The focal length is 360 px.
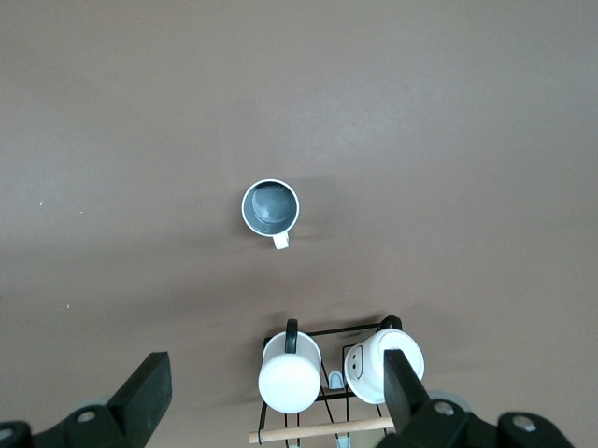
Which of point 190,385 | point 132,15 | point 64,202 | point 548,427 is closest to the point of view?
point 548,427

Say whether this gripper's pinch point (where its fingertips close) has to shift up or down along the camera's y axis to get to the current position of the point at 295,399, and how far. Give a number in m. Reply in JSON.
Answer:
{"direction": "down", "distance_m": 0.182}

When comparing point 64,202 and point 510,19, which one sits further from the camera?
point 64,202

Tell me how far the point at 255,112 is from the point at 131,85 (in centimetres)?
20.3

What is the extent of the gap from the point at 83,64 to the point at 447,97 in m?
0.583

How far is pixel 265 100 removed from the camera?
57.9 cm

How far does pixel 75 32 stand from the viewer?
22.06 inches

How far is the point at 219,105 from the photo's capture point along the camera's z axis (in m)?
0.580

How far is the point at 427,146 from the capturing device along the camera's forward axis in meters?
0.592

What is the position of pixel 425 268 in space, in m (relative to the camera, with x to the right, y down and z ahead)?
(0.216, 0.075, 0.628)

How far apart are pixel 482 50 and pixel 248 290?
1.804ft

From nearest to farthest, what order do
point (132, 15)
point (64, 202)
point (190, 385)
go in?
point (132, 15) < point (64, 202) < point (190, 385)

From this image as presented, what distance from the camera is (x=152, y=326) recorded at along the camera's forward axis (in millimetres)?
646

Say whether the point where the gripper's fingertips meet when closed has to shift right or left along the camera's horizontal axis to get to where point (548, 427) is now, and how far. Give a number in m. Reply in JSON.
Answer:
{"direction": "right", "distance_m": 0.076}

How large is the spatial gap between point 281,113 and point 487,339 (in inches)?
21.27

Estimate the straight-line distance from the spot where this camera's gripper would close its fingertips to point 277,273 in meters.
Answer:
0.468

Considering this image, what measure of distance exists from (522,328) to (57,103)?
0.886 m

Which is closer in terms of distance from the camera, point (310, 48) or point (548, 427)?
point (548, 427)

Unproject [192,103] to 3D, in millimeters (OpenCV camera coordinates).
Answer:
(-176, -197, 580)

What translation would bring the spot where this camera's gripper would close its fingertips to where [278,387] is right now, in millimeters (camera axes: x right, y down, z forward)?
(-20, 166, 337)

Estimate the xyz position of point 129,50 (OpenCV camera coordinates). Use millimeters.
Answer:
(-271, -276, 565)

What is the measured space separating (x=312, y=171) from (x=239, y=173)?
4.75 inches

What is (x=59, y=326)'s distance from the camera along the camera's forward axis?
0.646m

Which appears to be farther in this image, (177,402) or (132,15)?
(177,402)

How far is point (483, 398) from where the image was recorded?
0.673 meters

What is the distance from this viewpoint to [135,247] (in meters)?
0.621

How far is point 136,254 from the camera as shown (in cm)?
62.3
